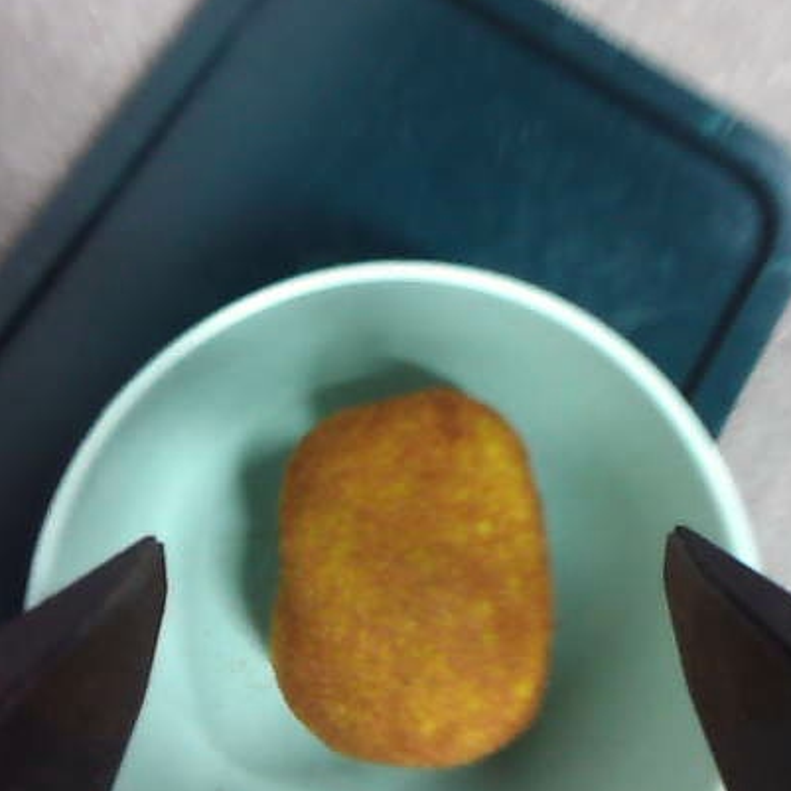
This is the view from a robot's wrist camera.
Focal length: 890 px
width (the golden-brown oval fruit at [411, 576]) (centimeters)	5.1
